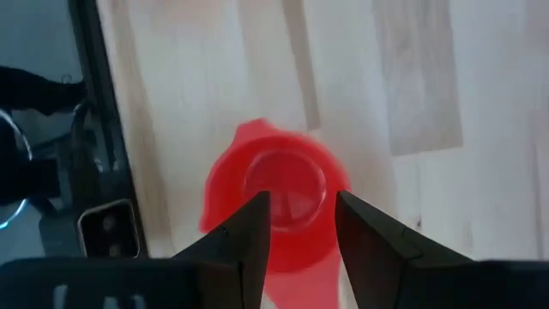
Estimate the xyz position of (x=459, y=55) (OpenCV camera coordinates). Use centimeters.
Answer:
(11.4, -6.4, 17.4)

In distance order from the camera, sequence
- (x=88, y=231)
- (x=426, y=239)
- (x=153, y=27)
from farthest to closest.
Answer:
1. (x=153, y=27)
2. (x=88, y=231)
3. (x=426, y=239)

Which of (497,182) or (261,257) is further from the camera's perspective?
(497,182)

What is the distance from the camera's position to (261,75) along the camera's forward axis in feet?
0.611

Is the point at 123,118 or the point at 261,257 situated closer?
the point at 261,257

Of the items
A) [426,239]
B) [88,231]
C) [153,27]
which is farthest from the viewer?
[153,27]

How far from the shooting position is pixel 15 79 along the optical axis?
0.193 m

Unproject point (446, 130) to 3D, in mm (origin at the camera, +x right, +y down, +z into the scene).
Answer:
(107, -16, 177)

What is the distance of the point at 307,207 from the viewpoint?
17.5 cm

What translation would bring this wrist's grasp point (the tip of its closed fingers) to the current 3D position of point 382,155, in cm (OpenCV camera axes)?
(5.7, -1.9, 7.2)

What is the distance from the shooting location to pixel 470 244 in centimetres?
17.9

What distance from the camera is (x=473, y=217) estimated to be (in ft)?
0.584

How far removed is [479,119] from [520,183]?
0.048m

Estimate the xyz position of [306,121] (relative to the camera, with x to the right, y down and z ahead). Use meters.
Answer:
(0.018, -0.023, 0.184)

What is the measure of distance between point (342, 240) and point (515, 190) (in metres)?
0.152

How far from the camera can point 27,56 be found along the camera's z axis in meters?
0.193

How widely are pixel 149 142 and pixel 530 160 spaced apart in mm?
250

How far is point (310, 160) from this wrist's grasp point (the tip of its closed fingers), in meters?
0.069

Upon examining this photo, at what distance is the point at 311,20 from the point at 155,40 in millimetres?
108

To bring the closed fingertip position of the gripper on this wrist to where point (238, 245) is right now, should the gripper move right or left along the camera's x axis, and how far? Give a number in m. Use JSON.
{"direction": "left", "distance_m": 0.020}

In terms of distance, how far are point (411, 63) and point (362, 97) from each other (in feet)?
0.121

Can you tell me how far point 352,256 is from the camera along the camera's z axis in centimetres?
8.7

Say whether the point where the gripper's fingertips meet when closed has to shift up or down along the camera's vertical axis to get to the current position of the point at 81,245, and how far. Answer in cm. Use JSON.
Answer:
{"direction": "down", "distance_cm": 3.3}

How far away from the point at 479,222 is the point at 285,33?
0.176 meters

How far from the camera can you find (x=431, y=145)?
0.584 ft

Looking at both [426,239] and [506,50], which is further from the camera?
[506,50]

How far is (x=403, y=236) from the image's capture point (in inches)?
2.71
